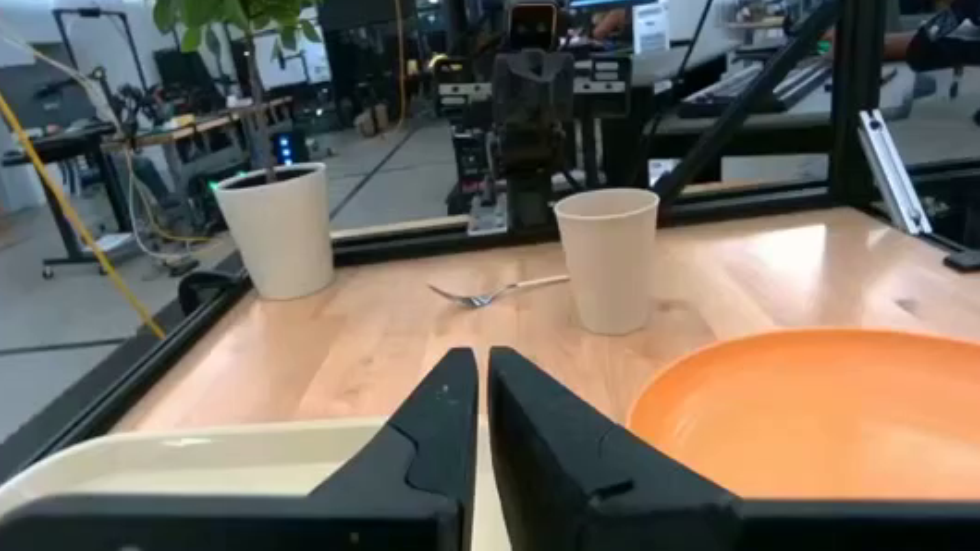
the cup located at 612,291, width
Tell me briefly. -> Just about 7 cm.
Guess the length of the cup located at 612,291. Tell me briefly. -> Best guess, 13 cm.
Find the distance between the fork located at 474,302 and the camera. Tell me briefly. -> About 63 cm from the camera.
